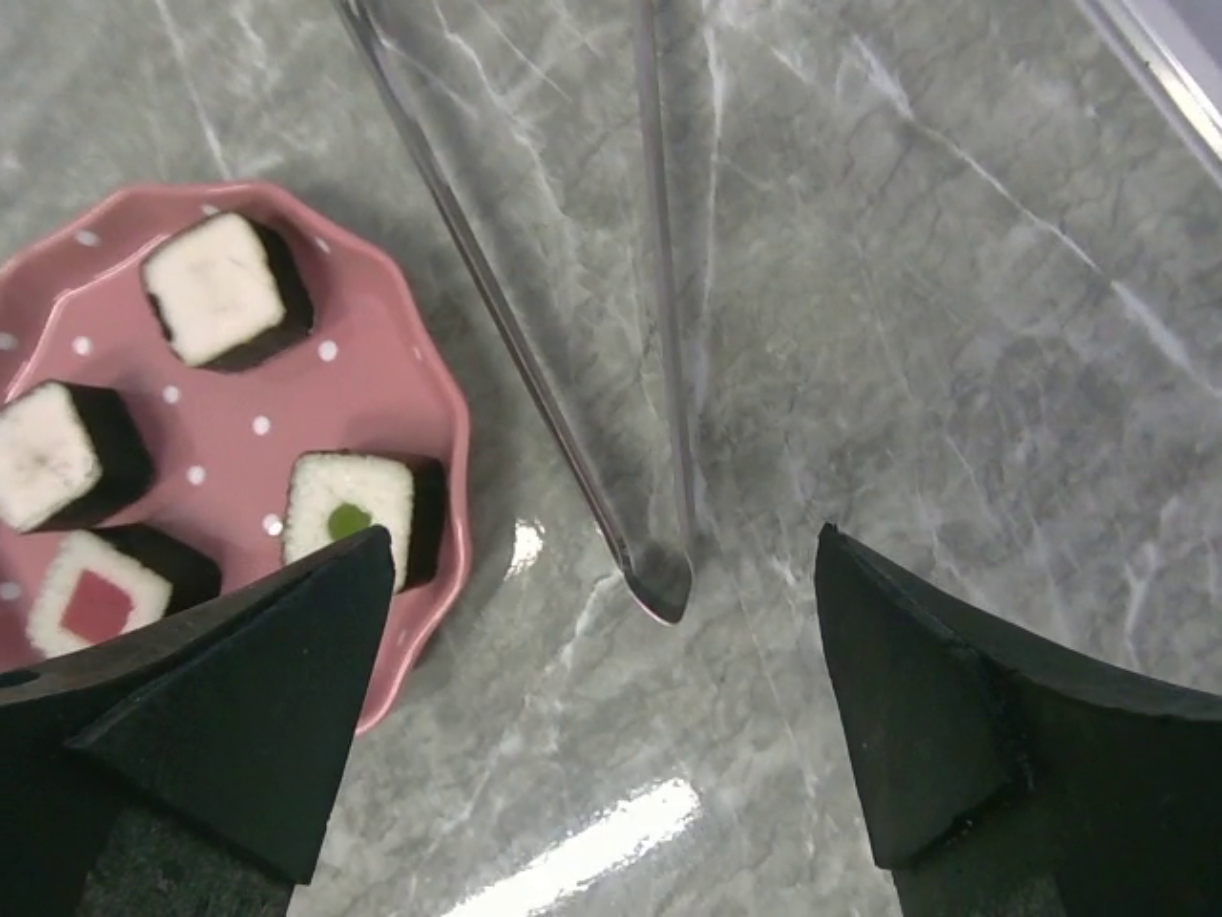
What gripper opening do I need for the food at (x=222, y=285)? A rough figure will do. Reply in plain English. Maybe 4cm.
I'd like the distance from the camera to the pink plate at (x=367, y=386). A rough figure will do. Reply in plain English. Close to 25cm.
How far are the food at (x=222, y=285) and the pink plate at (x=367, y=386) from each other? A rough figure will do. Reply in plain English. Straight line: 5cm.
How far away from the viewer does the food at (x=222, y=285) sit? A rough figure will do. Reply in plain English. The depth is 23cm.
